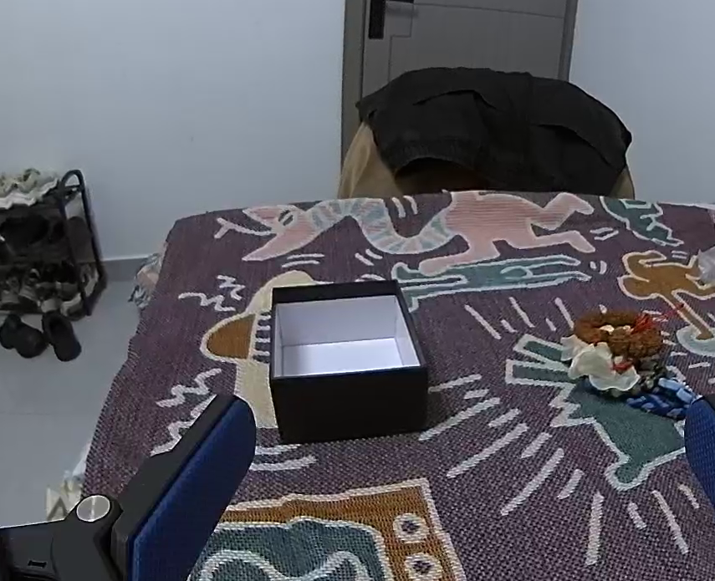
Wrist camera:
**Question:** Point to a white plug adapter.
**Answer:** Not in view.

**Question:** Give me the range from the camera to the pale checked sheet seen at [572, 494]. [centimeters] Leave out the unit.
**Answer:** Pale checked sheet not visible.

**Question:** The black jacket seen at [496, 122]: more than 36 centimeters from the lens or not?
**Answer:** Yes.

